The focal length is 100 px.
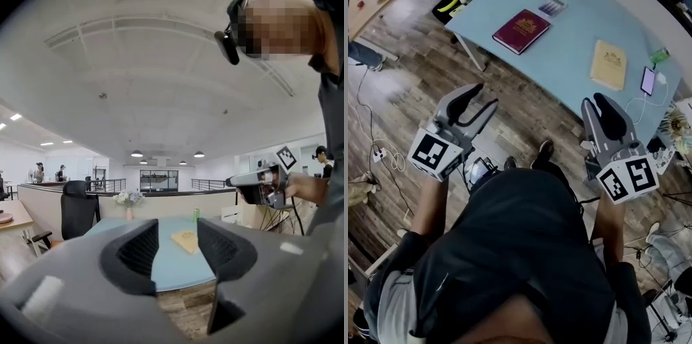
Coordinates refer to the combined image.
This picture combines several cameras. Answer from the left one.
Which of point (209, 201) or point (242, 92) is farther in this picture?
point (242, 92)

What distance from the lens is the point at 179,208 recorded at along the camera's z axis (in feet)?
3.724

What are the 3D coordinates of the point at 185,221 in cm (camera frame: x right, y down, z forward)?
(13.9, 51.2, 98.0)

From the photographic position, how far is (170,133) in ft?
15.023

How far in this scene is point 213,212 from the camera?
1.225 metres

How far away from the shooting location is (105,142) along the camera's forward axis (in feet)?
12.029

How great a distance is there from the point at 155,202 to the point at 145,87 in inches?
110.27

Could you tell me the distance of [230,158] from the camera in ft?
15.086

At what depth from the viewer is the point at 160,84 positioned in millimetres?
2066

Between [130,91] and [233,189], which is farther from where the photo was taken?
[130,91]

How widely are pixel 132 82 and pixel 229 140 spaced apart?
436.3 centimetres

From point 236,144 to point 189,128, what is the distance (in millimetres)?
2129

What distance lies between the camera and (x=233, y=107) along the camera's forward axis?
8.689ft

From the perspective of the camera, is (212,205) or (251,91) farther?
(251,91)

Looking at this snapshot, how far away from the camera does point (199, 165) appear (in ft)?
22.305

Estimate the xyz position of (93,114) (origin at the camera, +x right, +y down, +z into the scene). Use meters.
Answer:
(-2.433, -1.757, 2.433)

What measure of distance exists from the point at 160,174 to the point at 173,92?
5016mm

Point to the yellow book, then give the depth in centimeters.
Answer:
[186, 241], 57.9 centimeters
